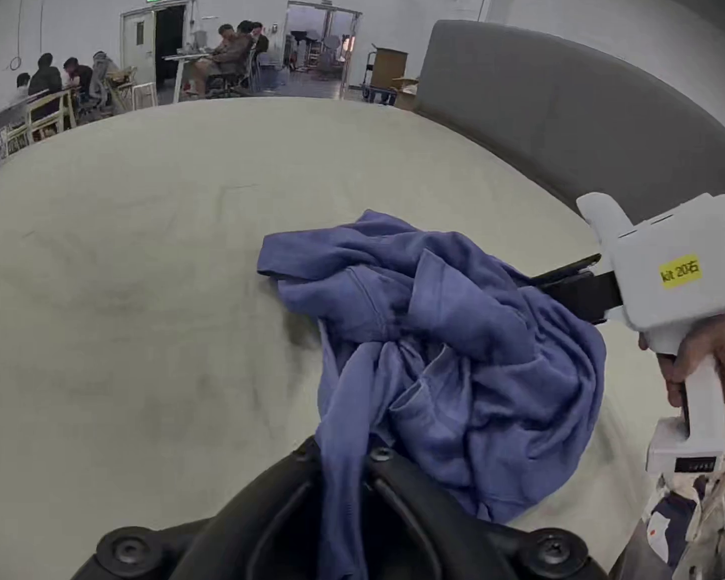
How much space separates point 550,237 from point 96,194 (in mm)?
770

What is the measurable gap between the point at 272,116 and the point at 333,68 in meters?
7.369

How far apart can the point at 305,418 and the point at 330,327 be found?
6.5cm

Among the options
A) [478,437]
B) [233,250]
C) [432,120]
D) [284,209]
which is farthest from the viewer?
[432,120]

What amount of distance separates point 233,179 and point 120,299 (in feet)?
0.787

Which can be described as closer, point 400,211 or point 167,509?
point 167,509

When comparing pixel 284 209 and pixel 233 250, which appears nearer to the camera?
pixel 233 250

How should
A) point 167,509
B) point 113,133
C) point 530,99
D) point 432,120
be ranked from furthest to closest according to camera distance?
point 432,120, point 530,99, point 113,133, point 167,509

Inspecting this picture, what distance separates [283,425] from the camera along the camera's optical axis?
15.2 centimetres

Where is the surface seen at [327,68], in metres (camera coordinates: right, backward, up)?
(-0.748, -5.863, 5.670)

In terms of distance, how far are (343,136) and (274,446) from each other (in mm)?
640

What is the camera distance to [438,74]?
1010mm

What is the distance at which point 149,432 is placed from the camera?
12.3 centimetres

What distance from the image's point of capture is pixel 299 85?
502.6cm

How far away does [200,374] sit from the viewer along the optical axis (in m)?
0.160

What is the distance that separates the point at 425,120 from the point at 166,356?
1271 millimetres

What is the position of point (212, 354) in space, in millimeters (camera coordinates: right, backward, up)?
(-102, -173, -43)

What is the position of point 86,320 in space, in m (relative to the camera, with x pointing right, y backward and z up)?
(-0.225, -0.158, -0.020)

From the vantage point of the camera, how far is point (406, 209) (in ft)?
1.242

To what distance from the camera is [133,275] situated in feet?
0.660

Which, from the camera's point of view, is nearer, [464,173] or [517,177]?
[464,173]

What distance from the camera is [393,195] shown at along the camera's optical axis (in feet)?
1.321

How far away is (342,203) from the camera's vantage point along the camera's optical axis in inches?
13.89
